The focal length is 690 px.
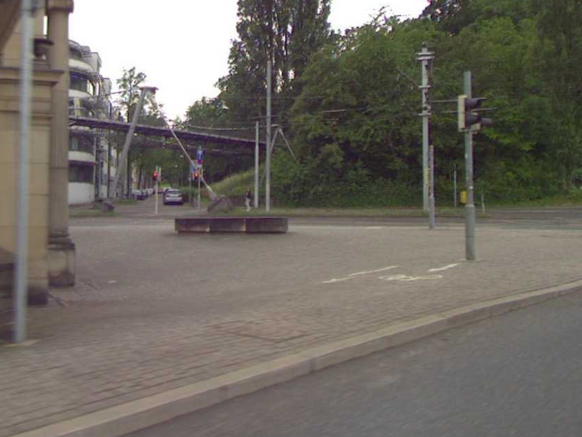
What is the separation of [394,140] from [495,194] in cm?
744

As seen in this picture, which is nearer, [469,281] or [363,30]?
[469,281]

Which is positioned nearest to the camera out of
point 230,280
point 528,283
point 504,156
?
point 528,283

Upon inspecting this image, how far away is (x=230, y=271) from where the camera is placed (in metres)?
16.2

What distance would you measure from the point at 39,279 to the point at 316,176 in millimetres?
41801

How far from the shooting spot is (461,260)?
500 inches

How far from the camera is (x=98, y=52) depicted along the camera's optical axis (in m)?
73.5

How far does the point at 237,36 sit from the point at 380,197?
31176mm

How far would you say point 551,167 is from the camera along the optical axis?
5980 cm

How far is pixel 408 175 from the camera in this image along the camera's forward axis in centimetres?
5259

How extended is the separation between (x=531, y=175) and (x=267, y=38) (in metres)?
32.6

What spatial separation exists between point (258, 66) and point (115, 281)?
2412 inches

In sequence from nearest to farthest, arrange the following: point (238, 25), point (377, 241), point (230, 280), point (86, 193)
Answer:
point (230, 280) → point (377, 241) → point (86, 193) → point (238, 25)

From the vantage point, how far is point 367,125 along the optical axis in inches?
2049

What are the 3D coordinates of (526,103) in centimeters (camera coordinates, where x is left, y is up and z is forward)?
(-1612, 788, 5235)

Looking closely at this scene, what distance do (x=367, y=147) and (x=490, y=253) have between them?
40099 millimetres

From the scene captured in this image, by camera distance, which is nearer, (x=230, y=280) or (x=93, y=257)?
(x=230, y=280)

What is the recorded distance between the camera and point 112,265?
19870 millimetres

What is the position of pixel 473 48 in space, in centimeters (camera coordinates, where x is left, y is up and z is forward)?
(-1376, 1273, 5656)

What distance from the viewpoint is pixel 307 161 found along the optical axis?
56.6 meters

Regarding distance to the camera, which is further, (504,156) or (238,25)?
(238,25)

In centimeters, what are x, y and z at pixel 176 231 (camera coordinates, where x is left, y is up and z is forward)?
(419, -50, 2504)

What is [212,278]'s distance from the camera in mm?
15105
